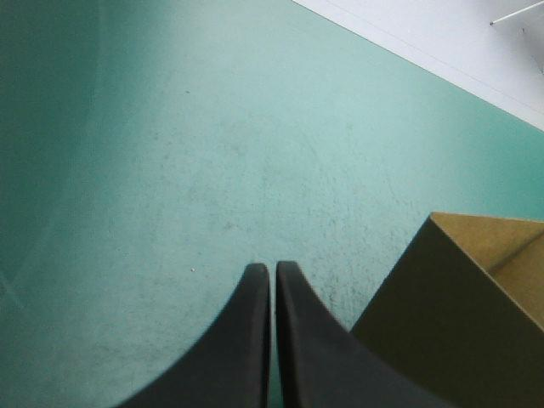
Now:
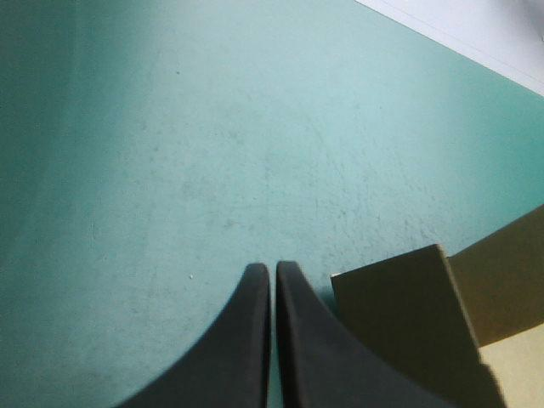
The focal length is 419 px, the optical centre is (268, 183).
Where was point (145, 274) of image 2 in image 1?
[153, 265]
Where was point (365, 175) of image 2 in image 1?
[355, 189]
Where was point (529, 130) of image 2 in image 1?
[515, 154]
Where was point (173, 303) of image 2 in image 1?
[176, 292]
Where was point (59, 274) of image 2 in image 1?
[79, 260]
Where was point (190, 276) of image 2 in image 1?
[192, 270]
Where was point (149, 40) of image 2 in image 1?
[163, 63]
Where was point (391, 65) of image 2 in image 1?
[383, 90]
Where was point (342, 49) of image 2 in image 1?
[338, 75]
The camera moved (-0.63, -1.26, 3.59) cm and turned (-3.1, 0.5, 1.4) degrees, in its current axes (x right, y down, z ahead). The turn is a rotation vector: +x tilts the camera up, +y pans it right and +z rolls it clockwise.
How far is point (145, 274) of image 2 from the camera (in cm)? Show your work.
Same point in image 1: (153, 265)
Lens distortion: small
Corrected for the turn = (153, 265) rotated by (3.1, -0.5, -1.4) degrees = (152, 245)
Shift in y = 245 - 274 = -29 px
Pixels from centre = 245 - 183 = 62 px
Depth = (focal length * move down - pixels from centre * move ahead) / shift = (419 * (-1.26) - 62 * 3.59) / (-29) = (-527.94 - 222.58) / (-29) = -750.52 / (-29) = 25.9 cm
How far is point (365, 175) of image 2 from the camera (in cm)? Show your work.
Same point in image 1: (355, 189)
Lens distortion: small
Corrected for the turn = (355, 189) rotated by (3.1, -0.5, -1.4) degrees = (351, 164)
Shift in x = 351 - 365 = -14 px
Pixels from centre = 351 - 268 = 83 px
Depth = (focal length * move right - pixels from centre * move ahead) / shift = (419 * (-0.63) - 83 * 3.59) / (-14) = (-263.97 - 297.97) / (-14) = -561.94 / (-14) = 40.1 cm
